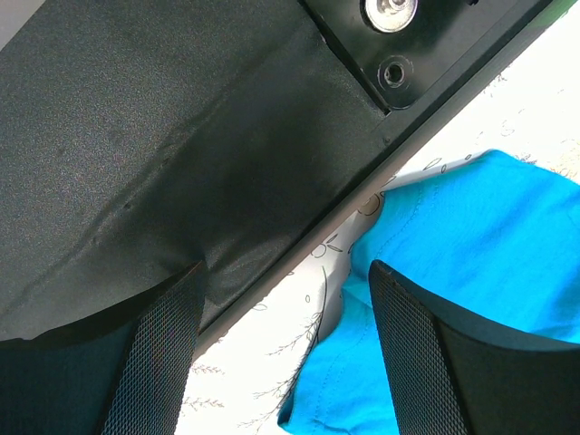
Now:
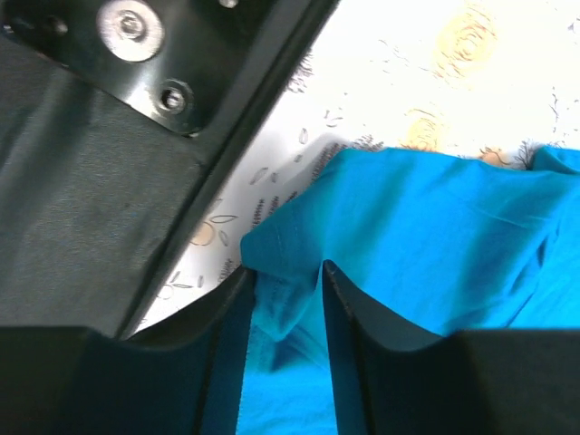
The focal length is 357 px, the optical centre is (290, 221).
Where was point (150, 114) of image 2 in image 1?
[373, 82]
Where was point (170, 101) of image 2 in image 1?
[394, 75]
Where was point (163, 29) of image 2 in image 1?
[414, 9]
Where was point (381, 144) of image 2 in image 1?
[535, 162]
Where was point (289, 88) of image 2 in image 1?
[483, 91]
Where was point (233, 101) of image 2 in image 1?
[432, 90]
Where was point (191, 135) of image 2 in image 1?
[390, 111]
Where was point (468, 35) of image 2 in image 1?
out of view
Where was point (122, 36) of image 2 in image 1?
[379, 5]
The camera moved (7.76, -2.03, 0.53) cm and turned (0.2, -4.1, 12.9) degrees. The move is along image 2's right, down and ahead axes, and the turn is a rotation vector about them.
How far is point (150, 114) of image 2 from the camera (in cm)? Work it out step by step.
Same point in image 1: (373, 82)
Lens distortion: small
With the camera's turn undone = (373, 82) rotated by (-0.2, 4.1, -12.9) degrees = (366, 63)
Disparity in x = 366 - 150 = 216 px
Pixels from centre = 366 - 290 = 76 px
Depth = (focal length × move right - pixels from centre × move ahead) / disparity = (357 × 7.76 - 76 × 0.53) / 216 = (2770.32 - 40.28) / 216 = 2730.04 / 216 = 12.6 cm
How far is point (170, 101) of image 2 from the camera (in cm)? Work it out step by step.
Same point in image 1: (394, 75)
Lens distortion: small
With the camera's turn undone = (394, 75) rotated by (-0.2, 4.1, -12.9) degrees = (386, 51)
Disparity in x = 386 - 170 = 216 px
Pixels from centre = 386 - 290 = 96 px
Depth = (focal length × move right - pixels from centre × move ahead) / disparity = (357 × 7.76 - 96 × 0.53) / 216 = (2770.32 - 50.88) / 216 = 2719.44 / 216 = 12.6 cm
